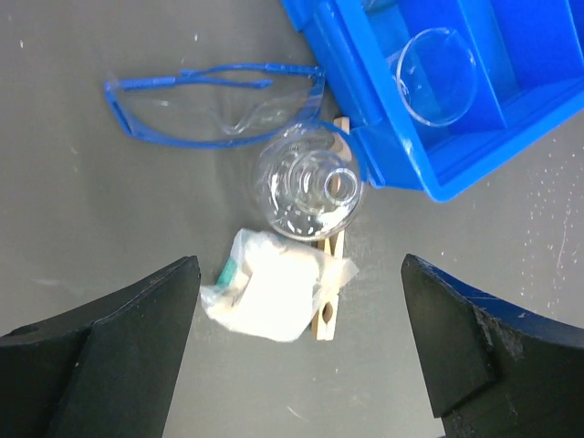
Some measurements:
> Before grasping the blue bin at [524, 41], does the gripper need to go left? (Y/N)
N.
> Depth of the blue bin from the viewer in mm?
296
